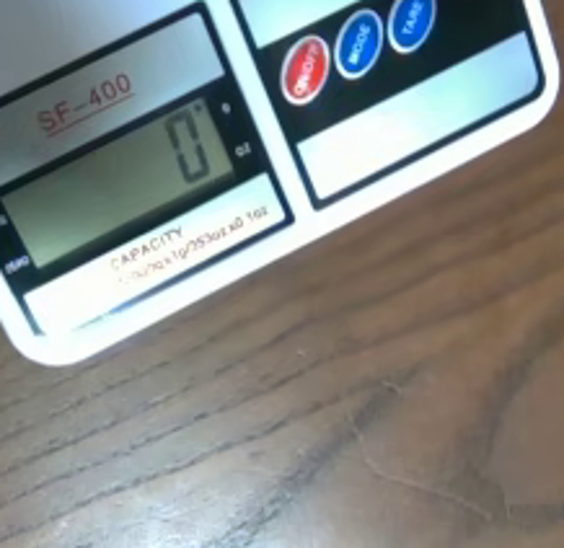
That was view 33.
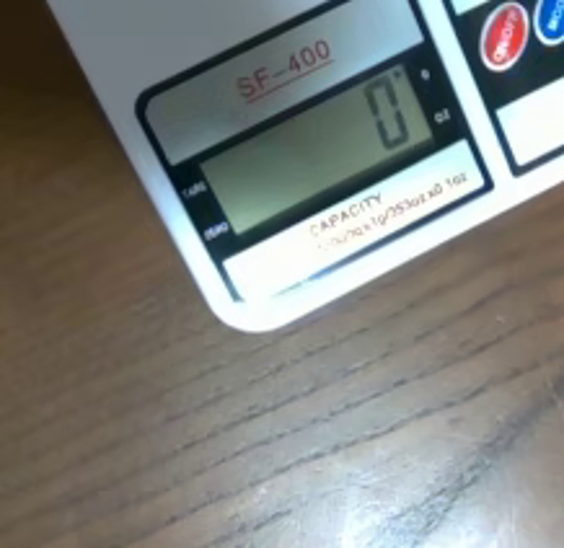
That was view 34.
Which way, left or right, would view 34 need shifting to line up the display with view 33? left
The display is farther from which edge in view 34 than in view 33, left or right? left
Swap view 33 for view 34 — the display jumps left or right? right
